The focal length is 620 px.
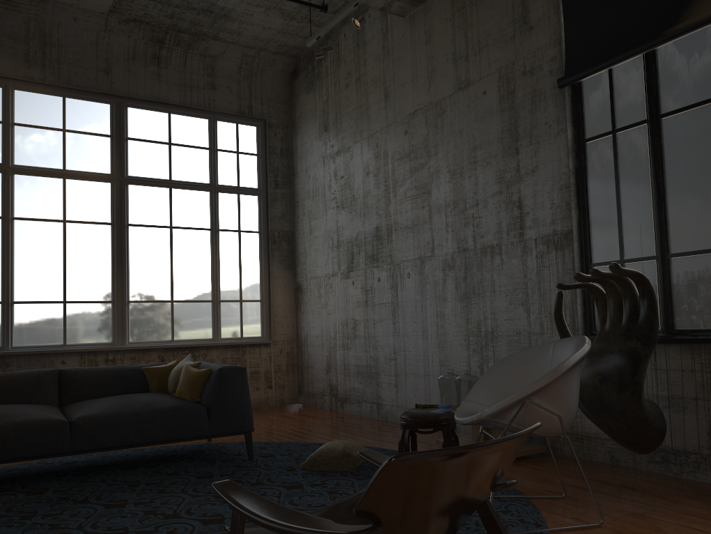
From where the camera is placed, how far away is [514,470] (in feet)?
15.3

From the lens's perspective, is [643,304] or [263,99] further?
[263,99]

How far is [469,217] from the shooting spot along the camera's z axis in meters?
6.20

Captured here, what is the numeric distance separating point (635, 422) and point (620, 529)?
89cm

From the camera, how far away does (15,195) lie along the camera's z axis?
767cm

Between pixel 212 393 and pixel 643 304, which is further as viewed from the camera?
pixel 212 393

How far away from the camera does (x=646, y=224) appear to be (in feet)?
15.4

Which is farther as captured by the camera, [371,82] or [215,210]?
[215,210]

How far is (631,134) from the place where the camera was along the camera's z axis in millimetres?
4814

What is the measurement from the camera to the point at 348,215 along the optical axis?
818cm

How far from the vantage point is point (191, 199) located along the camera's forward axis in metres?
8.84

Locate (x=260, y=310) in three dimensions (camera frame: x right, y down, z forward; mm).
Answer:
(-1419, 653, 9228)

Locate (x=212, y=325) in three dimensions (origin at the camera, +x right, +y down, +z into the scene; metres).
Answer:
(-2.04, 0.84, 8.81)

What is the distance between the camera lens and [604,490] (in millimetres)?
4025

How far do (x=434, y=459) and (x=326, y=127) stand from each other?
7521 mm

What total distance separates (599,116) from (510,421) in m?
2.91

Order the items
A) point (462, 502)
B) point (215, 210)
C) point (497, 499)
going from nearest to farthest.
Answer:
point (462, 502) → point (497, 499) → point (215, 210)

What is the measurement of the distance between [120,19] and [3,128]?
2064mm

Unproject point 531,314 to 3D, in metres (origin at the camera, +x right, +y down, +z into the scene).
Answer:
(1.56, 0.42, 5.47)

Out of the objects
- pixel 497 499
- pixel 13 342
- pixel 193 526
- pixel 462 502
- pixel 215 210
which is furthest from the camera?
pixel 215 210

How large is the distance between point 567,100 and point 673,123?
956mm

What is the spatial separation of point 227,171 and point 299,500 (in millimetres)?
6145

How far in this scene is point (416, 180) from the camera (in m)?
6.95
